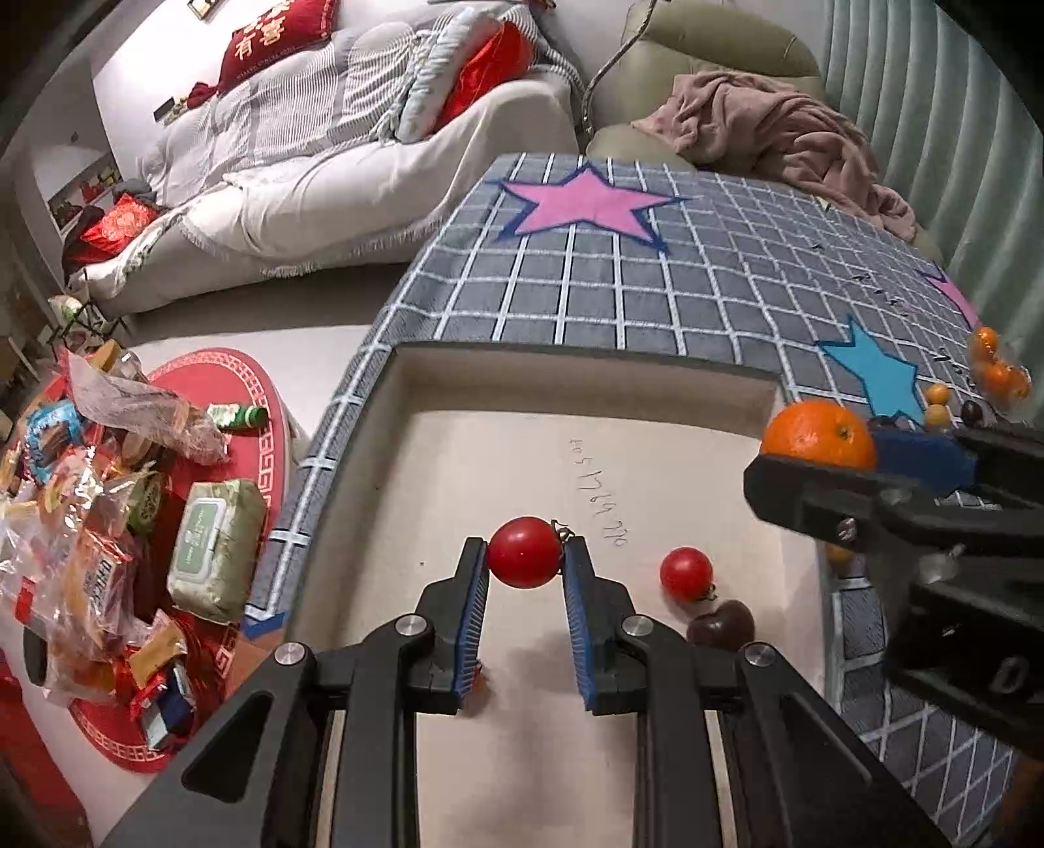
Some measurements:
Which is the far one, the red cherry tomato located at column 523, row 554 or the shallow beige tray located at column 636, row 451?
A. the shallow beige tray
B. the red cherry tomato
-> A
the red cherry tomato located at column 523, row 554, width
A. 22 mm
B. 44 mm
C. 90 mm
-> A
